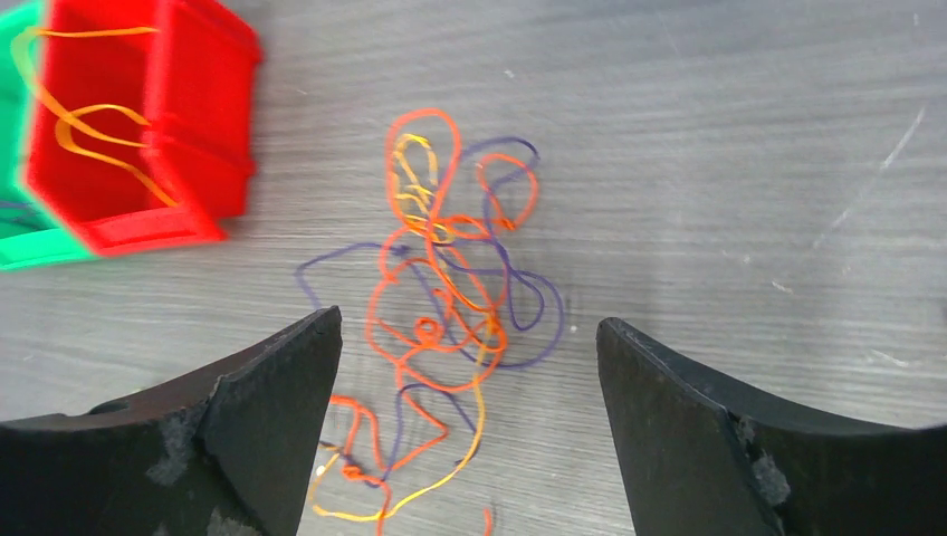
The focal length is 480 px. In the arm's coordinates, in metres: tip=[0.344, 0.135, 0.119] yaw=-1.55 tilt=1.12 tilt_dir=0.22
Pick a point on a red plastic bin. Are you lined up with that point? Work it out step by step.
Red plastic bin: pixel (172, 73)
Where the gripper would land, going straight down: (549, 341)
Gap right in the image ≈ -0.206 m
Gap up in the image ≈ 0.156 m
Image right, in the arm's axes = (cos(yaw), sin(yaw)) = (cos(-1.55), sin(-1.55)) = (0.021, -1.000)
Image up, in the arm's axes = (-sin(yaw), cos(yaw)) = (1.000, 0.021)
Move = gap right × image right + gap up × image up = -0.206 × (0.021, -1.000) + 0.156 × (1.000, 0.021) = (0.152, 0.209) m
New position = tip + move = (0.344, 0.135) + (0.152, 0.209) = (0.496, 0.344) m
Length of the move = √(0.152² + 0.209²) = 0.258 m
Lined up (within 0.02 m)? 0.258 ≥ 0.02, so no
